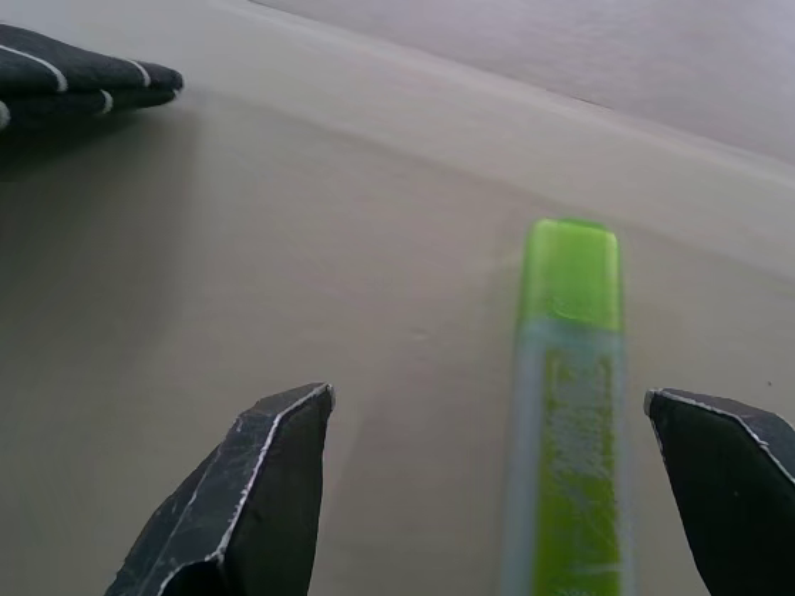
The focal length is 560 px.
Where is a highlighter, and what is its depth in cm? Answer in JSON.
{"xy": [569, 455], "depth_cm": 10.9}
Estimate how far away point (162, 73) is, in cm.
15.8
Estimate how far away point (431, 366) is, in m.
0.13
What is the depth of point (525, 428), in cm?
11.0
